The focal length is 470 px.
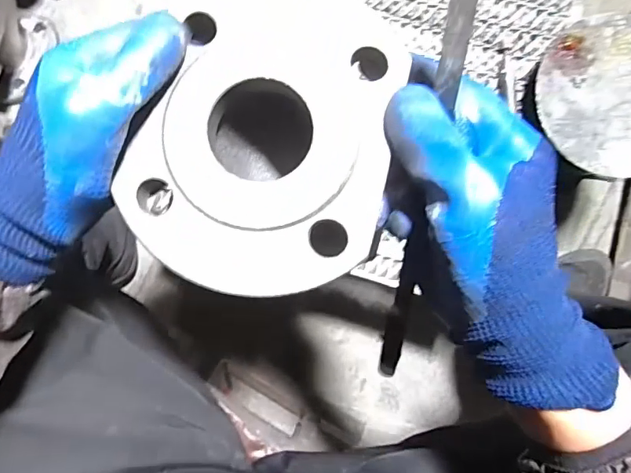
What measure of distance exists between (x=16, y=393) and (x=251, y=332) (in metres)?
0.44

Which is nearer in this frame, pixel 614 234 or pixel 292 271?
pixel 292 271

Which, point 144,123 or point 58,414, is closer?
point 144,123

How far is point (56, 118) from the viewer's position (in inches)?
7.82

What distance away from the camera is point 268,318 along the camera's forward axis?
717 millimetres

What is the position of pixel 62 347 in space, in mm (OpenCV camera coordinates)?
(-171, 75, 309)

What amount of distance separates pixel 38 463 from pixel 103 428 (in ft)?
0.14

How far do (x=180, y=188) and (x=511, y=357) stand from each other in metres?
0.17

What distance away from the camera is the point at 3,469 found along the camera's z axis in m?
0.28

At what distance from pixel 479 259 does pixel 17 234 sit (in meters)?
0.21

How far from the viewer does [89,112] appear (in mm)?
200

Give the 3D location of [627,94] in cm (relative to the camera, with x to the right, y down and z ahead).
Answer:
(31.5, -14.5, 48.7)

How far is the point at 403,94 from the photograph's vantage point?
0.22m

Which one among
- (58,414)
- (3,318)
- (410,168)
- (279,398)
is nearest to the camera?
(410,168)

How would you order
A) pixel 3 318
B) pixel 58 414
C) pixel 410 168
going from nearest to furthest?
pixel 410 168, pixel 3 318, pixel 58 414

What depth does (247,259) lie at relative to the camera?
22.5 centimetres

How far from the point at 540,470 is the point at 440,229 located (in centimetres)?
13.9

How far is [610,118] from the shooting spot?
0.49m

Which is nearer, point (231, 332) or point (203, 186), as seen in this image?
point (203, 186)

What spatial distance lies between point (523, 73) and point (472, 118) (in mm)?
368

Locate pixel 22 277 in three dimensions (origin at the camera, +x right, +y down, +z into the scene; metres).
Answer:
(-0.146, 0.020, 0.227)

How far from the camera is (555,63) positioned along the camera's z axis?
0.48m

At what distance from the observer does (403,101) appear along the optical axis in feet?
0.70
